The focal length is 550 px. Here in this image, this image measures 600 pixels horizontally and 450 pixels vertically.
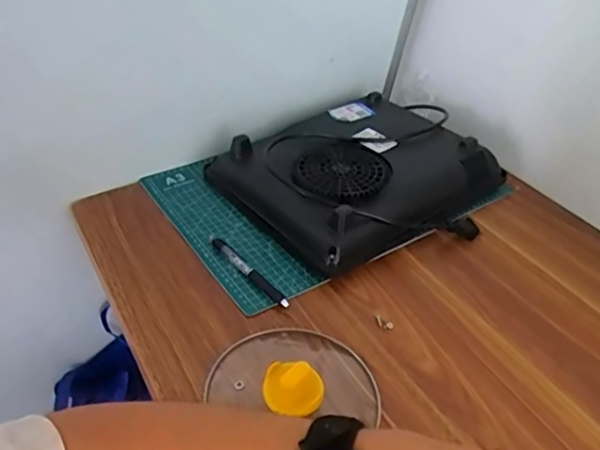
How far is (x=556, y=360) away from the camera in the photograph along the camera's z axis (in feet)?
1.898

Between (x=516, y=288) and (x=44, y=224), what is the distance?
26.53 inches

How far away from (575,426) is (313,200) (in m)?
0.365

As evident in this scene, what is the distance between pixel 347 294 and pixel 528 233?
28.0cm

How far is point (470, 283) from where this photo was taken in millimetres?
652

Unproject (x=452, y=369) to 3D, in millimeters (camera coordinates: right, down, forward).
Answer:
(154, 147, 563)

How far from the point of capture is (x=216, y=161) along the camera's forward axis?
0.787 m

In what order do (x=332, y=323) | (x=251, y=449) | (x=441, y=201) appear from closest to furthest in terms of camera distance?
(x=251, y=449) → (x=332, y=323) → (x=441, y=201)

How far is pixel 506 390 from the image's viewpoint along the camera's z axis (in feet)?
1.798

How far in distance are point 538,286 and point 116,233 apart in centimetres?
52.5

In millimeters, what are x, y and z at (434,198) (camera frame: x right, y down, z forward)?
(175, -35, 724)

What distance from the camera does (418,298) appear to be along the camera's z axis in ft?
2.041

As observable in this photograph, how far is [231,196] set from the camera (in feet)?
2.437

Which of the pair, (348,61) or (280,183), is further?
(348,61)

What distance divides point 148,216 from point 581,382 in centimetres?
52.5

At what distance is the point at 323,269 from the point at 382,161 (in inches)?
7.53

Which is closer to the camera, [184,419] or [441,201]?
[184,419]

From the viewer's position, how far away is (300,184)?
706 millimetres

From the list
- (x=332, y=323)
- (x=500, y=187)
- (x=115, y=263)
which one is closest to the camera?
(x=332, y=323)

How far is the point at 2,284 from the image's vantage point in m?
0.888

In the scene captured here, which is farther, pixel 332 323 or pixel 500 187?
pixel 500 187

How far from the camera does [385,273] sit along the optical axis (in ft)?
2.127

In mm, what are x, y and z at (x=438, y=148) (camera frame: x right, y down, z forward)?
(192, -107, 769)
